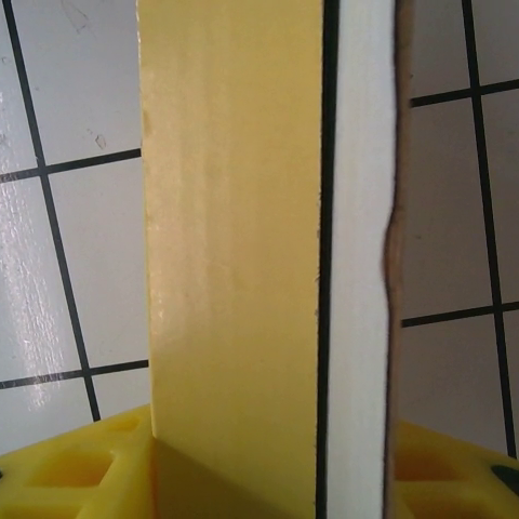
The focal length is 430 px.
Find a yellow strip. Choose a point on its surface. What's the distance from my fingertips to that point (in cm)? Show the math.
Where the fingertips would meet: at (237, 421), depth ≈ 9.3 cm
Yellow strip: at (231, 69), depth ≈ 6.3 cm
Ahead = object depth − fingertip depth = 6.3 − 9.3 = -3.0 cm
Right of the fingertips ≈ -0.1 cm
Down from the fingertips ≈ -6.3 cm
Straight-line distance = √(ahead² + right² + down²) = √((-3.0)² + (-0.1)² + (-6.3)²) = 7.0 cm
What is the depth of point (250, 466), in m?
0.069
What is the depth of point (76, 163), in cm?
19.9
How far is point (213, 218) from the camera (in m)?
0.066
